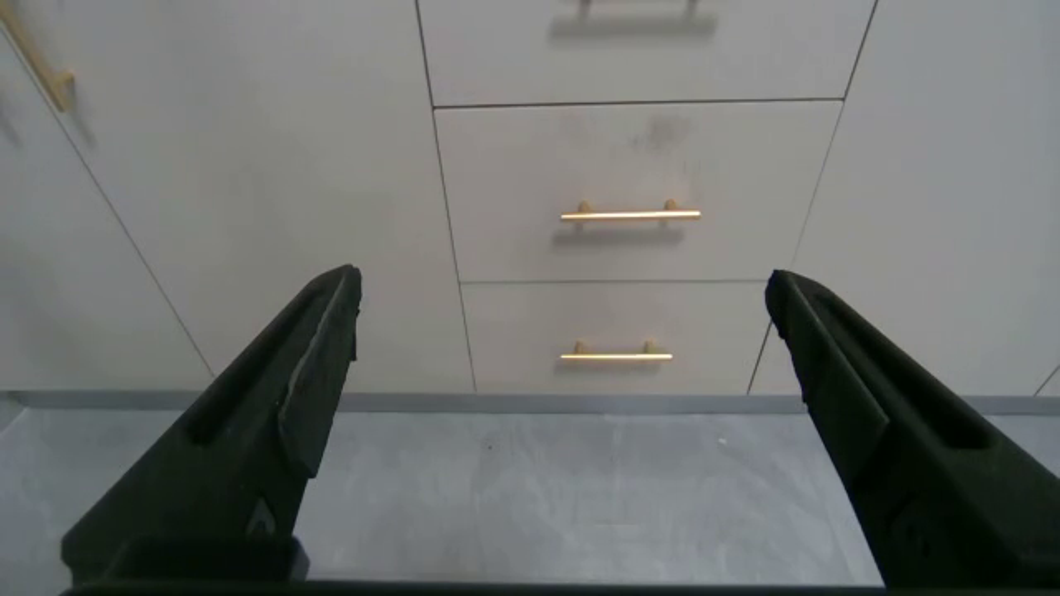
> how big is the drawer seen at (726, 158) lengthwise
0.426 metres
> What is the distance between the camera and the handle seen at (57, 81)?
0.544 metres
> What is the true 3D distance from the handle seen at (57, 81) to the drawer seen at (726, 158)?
0.705 metres
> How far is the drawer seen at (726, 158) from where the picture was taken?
0.596 metres
